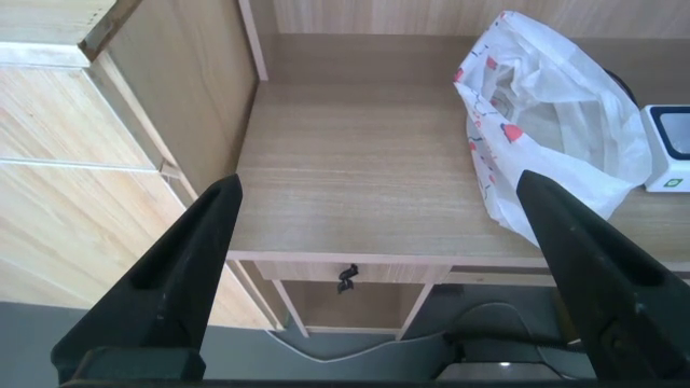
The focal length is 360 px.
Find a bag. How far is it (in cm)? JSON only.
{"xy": [554, 123], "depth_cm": 55.0}
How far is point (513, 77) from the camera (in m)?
0.571
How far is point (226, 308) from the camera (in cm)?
84.7
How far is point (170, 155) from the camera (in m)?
0.380
